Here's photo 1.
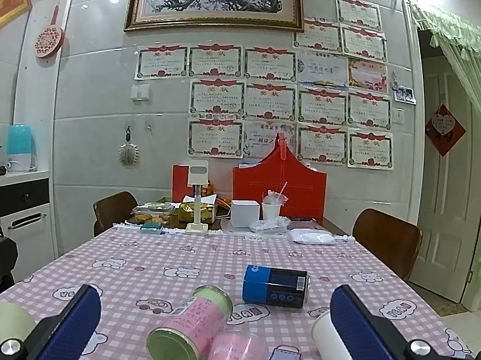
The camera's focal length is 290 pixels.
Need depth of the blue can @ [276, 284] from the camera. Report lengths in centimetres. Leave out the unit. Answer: 45.9
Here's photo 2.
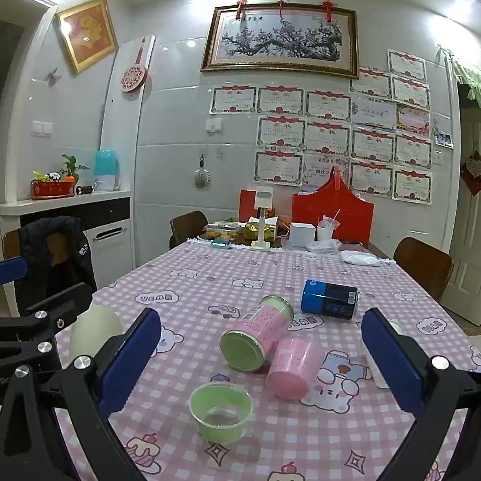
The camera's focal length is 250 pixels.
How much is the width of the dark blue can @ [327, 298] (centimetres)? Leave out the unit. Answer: 6.5
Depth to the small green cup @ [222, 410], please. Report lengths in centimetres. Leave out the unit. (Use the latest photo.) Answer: 24.1
